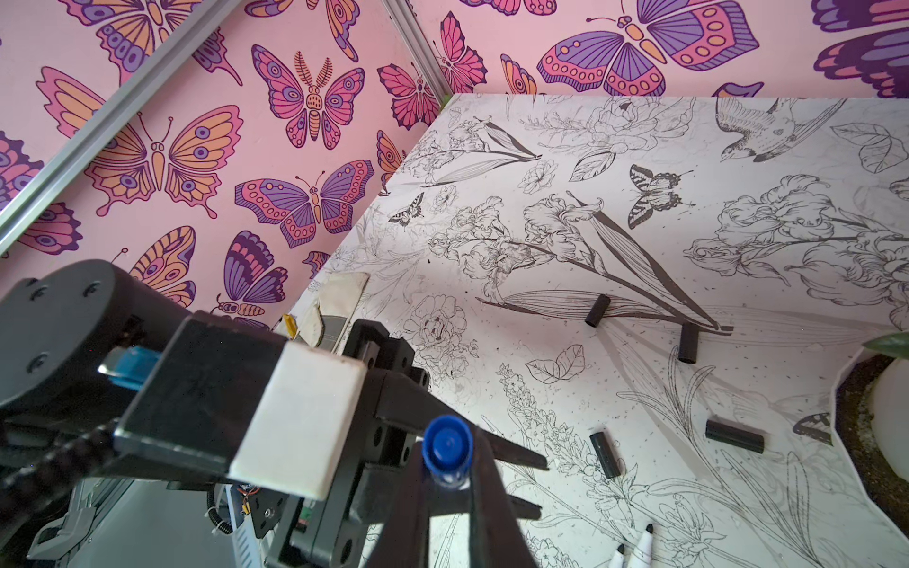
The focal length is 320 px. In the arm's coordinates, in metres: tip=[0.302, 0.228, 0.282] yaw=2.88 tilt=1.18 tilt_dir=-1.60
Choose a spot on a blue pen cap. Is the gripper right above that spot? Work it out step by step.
Blue pen cap: pixel (446, 439)
Going straight down, the gripper lands at: (594, 509)
Offset right in the picture ≈ 0.009 m, after correcting for the viewing angle (in raw pixels, the point is left of the landing spot)
Offset up in the picture ≈ 0.001 m
Picture right, in the arm's axes = (cos(yaw), sin(yaw)) = (cos(2.88), sin(2.88)) = (-0.966, 0.259)
Picture up, in the arm's axes = (-sin(yaw), cos(yaw)) = (-0.259, -0.966)
Move = offset right · picture right + offset up · picture up = 0.009 · (-0.966, 0.259) + 0.001 · (-0.259, -0.966) = (-0.009, 0.001) m
Target = tip + move = (0.302, 0.228) + (-0.009, 0.001) = (0.293, 0.229) m
Length of the move = √((-0.009)² + 0.001²) = 0.009 m
Lined up (within 0.02 m)? 0.009 < 0.02, so yes
